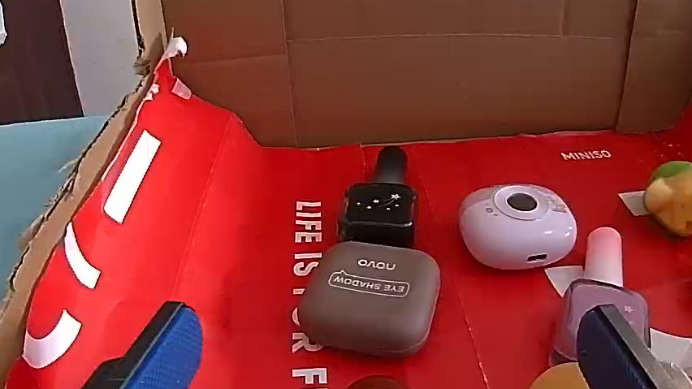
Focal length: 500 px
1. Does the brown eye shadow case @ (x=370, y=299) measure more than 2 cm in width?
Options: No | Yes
Yes
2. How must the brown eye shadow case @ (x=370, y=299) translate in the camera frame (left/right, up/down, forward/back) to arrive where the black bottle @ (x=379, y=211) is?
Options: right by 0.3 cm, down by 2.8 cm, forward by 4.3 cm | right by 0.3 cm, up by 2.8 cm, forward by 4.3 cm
right by 0.3 cm, up by 2.8 cm, forward by 4.3 cm
